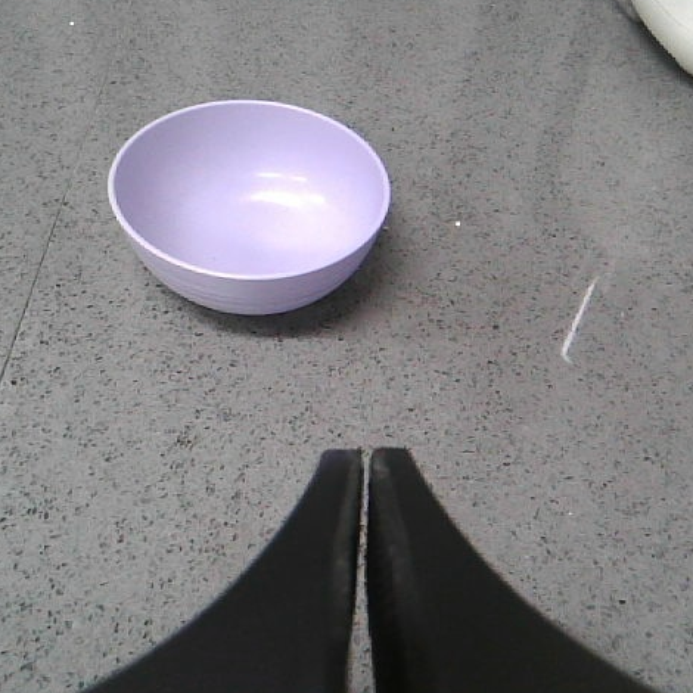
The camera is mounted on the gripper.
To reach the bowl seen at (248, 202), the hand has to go left.
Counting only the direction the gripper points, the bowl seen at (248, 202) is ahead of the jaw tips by 11.9 in.
